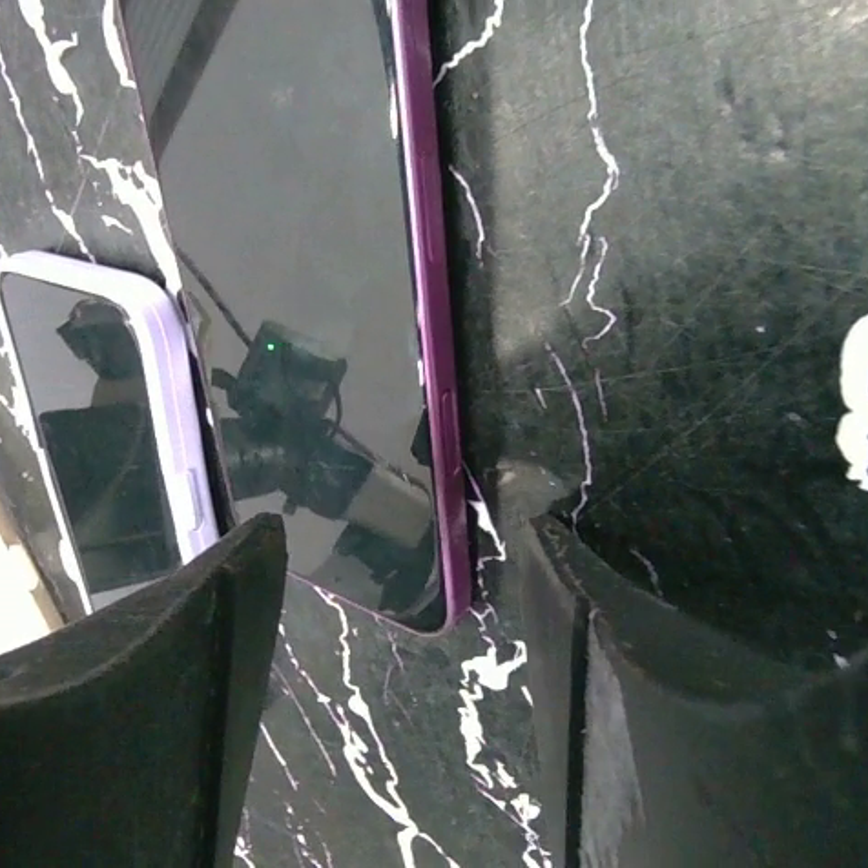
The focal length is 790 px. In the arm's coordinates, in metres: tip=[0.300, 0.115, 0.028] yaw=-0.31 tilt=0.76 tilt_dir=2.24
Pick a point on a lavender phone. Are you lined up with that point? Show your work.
Lavender phone: pixel (113, 431)
Where the gripper would land if it went straight down: (430, 510)
Gap right in the image ≈ -0.104 m
Gap up in the image ≈ -0.011 m (as if seen from straight overhead; perspective puts the point's pixel above the landing spot)
Image right, in the arm's axes = (cos(yaw), sin(yaw)) = (cos(-0.31), sin(-0.31)) = (0.952, -0.305)
Image up, in the arm's axes = (-sin(yaw), cos(yaw)) = (0.305, 0.952)
Move = gap right · image right + gap up · image up = -0.104 · (0.952, -0.305) + (-0.011) · (0.305, 0.952) = (-0.102, 0.021) m
Target = tip + move = (0.300, 0.115) + (-0.102, 0.021) = (0.198, 0.136) m
Length of the move = √((-0.102)² + 0.021²) = 0.104 m
Lined up (within 0.02 m)? 0.104 ≥ 0.02, so no
